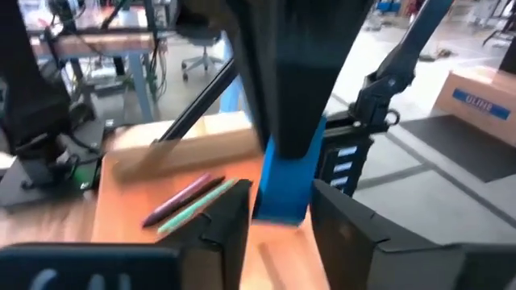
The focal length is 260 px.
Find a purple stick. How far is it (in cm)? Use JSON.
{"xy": [179, 197], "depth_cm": 39.3}
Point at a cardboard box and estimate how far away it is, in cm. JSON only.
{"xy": [476, 92], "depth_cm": 239.1}
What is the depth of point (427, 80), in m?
3.331
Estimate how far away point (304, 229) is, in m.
0.361
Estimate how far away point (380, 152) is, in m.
2.013
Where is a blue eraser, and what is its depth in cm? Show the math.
Pixel: (281, 181)
Edges: (263, 163), (314, 174)
Size in pixels = sqrt((314 - 263)^2 + (174 - 163)^2) = 52 px
True size ≈ 1.9 cm
Depth = focal length * true size / size in pixels = 260 * 1.9 / 52 = 9.5 cm
